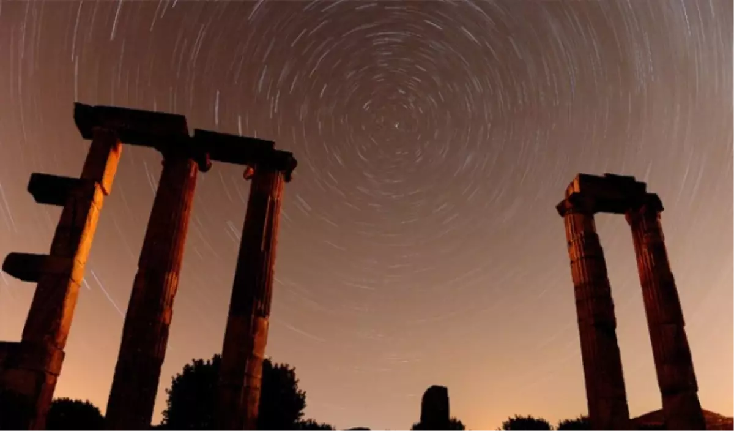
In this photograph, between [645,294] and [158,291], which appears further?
[645,294]

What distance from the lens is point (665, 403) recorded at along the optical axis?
1602 cm

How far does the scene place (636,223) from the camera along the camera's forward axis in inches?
749

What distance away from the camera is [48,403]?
41.3ft

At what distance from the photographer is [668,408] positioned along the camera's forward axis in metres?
15.8

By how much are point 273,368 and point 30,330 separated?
67.5ft

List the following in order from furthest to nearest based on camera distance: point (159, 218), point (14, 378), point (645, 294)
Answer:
point (645, 294) > point (159, 218) > point (14, 378)

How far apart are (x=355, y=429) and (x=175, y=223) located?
9405mm

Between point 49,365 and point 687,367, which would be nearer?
point 49,365

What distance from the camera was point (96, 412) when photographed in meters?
29.1

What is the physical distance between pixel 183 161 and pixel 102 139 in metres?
2.48

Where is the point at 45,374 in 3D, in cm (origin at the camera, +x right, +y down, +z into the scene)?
(-786, 390, 1243)

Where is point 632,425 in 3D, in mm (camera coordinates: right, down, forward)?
(7897, 6225, 15102)

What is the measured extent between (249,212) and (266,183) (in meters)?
1.16

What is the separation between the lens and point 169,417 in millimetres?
29766

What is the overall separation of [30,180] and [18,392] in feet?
20.1

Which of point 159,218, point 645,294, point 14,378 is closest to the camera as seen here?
point 14,378

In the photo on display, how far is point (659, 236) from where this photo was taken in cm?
1850

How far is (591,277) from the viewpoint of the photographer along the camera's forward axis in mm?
17266

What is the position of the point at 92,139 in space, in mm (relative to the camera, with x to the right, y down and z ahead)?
(-8689, -2407, 16062)

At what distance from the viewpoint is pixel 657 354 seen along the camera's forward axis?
54.7 ft

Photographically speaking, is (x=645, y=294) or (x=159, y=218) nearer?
(x=159, y=218)

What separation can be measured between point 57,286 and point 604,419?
1576 cm
